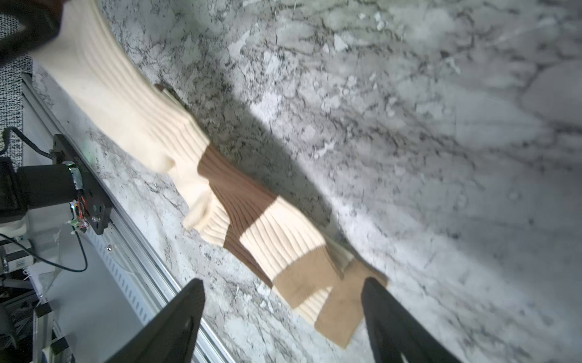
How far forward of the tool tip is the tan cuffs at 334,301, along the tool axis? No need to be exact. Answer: approximately 39 millimeters
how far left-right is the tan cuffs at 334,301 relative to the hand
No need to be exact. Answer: right: 39 millimeters
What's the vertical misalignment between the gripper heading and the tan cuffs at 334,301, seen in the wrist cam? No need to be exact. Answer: down: 65 millimeters
